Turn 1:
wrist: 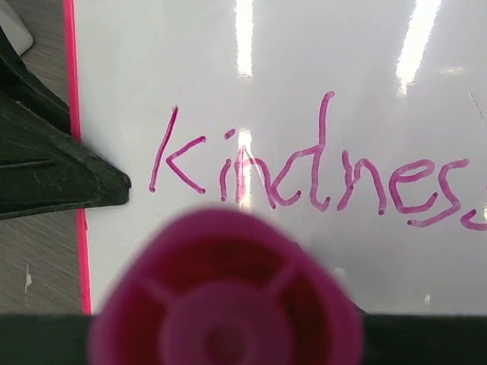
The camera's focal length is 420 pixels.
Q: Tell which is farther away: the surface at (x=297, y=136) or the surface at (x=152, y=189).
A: the surface at (x=152, y=189)
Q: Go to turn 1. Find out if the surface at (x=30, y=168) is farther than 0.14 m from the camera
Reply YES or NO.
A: YES
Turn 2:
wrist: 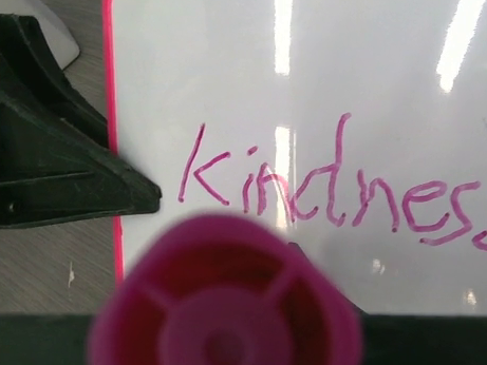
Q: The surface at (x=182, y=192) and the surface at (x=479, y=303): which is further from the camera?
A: the surface at (x=182, y=192)
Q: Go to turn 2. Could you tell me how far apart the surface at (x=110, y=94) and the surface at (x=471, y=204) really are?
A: ~0.179 m
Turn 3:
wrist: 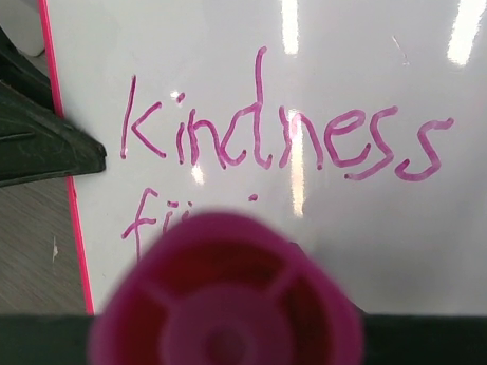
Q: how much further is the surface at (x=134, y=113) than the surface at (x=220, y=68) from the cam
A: ~0.031 m
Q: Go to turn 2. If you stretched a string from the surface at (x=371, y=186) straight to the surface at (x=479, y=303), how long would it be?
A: ~0.060 m
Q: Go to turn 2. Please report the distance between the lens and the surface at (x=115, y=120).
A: ~0.225 m
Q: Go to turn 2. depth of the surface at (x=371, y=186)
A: ~0.161 m
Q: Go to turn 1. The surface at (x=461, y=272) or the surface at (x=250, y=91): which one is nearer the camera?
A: the surface at (x=461, y=272)
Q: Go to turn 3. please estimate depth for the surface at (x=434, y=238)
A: ~0.137 m
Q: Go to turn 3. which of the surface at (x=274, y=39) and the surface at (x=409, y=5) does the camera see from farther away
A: the surface at (x=274, y=39)
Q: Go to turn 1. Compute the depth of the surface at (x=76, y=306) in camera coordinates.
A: ~0.327 m
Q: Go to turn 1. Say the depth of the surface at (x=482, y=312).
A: ~0.149 m
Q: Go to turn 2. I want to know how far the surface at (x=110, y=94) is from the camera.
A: ~0.223 m
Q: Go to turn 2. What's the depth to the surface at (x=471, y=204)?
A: ~0.143 m
